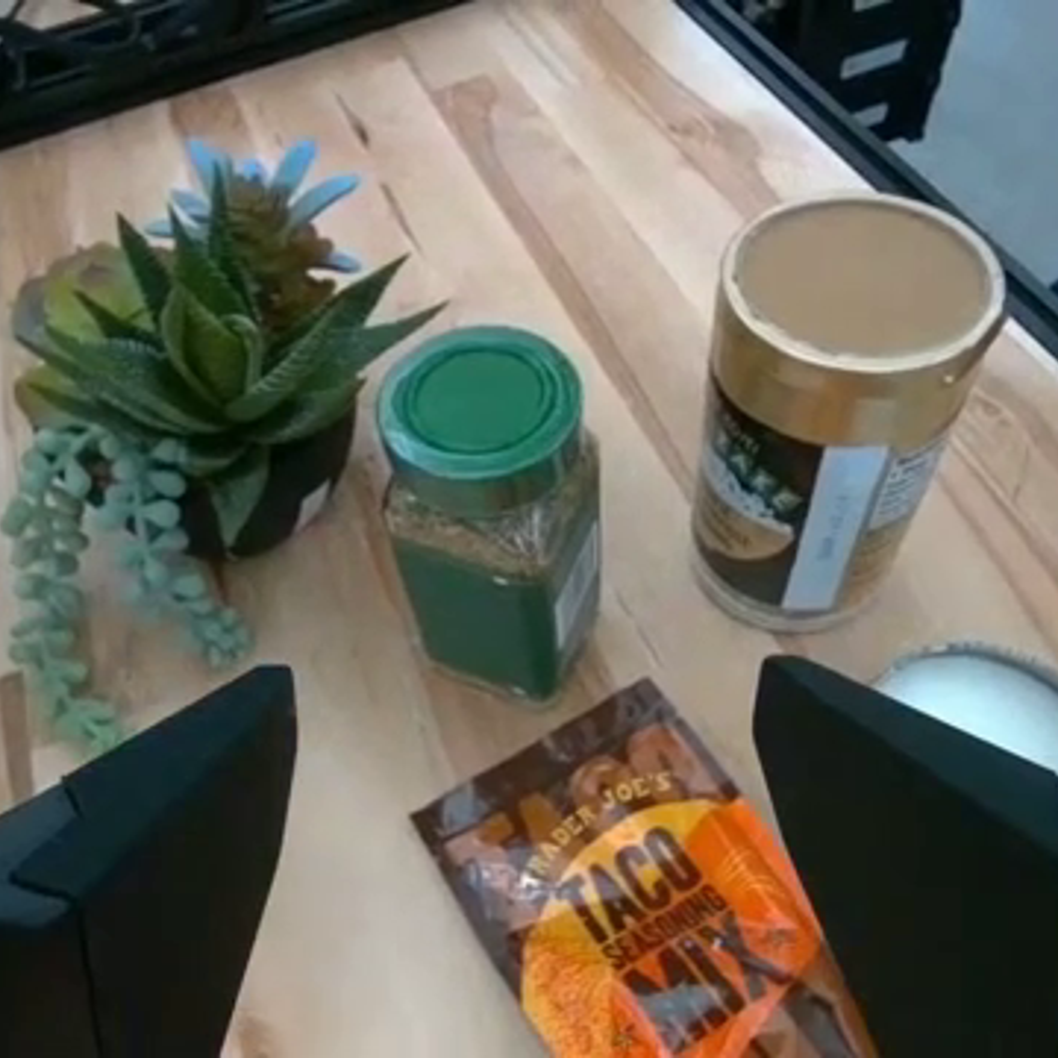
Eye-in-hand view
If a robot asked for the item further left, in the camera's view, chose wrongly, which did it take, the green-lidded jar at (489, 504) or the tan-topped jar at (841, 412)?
the tan-topped jar

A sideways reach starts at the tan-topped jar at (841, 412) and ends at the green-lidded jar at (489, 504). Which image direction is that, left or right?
left

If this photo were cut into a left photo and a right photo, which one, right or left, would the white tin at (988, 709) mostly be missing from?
left

